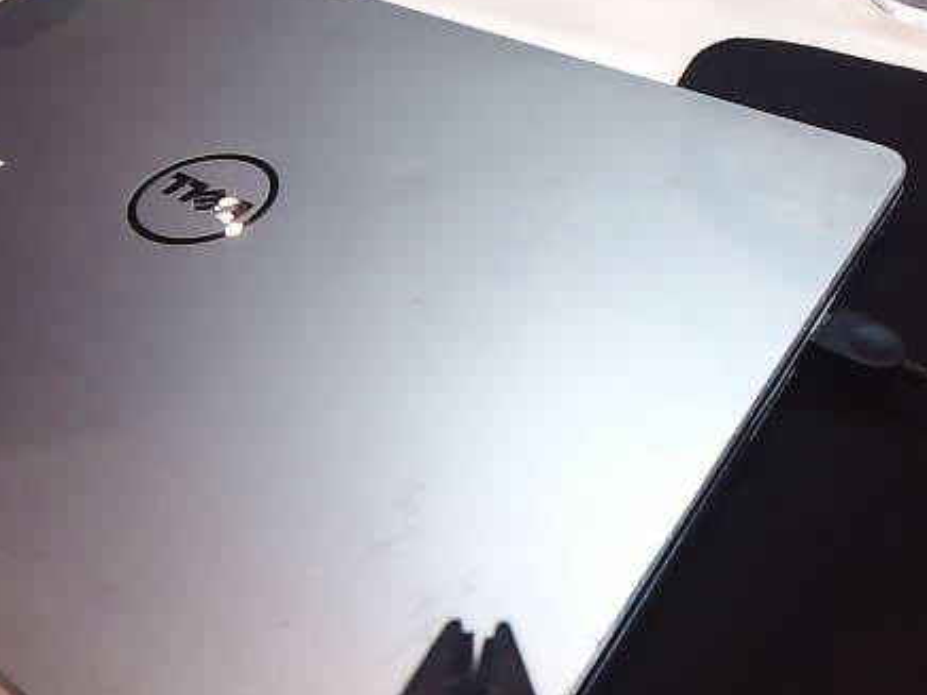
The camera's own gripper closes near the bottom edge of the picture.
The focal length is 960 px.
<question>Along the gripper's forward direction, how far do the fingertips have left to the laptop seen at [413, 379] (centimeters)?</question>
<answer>11.1 centimeters.</answer>
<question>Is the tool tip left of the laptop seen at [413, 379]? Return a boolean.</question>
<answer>False</answer>
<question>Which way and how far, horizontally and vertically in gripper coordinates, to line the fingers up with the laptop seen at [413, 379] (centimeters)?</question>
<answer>2.9 centimeters left, then 4.9 centimeters down.</answer>
